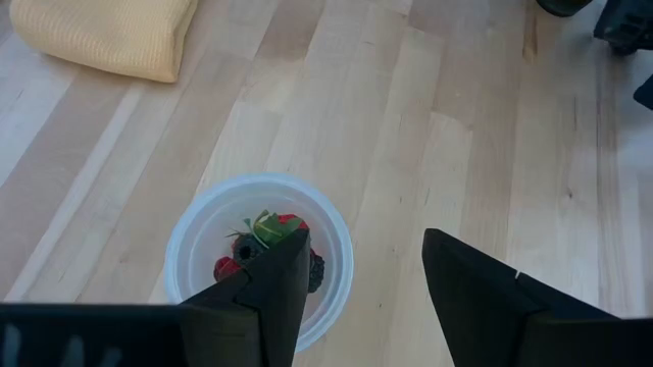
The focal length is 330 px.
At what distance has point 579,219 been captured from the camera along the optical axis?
0.33m

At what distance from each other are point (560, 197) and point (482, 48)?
18.8cm

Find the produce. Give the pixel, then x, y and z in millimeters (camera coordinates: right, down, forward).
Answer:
(245, 248), at (-58, 42, 229)

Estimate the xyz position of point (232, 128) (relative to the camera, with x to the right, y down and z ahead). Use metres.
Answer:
(-0.090, -0.054, 0.305)

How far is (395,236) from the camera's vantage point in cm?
29.7

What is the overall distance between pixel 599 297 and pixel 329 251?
27.7 cm

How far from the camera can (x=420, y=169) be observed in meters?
0.32

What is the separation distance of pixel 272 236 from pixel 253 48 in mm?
209

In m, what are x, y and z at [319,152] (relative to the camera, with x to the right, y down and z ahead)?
(-0.009, -0.033, 0.311)

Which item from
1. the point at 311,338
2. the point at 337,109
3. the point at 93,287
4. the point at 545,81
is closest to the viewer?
the point at 311,338

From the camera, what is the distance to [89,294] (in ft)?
0.81

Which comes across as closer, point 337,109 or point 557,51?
point 337,109

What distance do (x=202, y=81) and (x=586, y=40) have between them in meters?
0.47

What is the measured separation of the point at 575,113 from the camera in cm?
37.3

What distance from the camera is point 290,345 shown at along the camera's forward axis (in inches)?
3.42

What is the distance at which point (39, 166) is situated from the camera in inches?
10.57

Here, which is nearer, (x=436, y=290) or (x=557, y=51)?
(x=436, y=290)

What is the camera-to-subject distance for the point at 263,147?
30.4cm
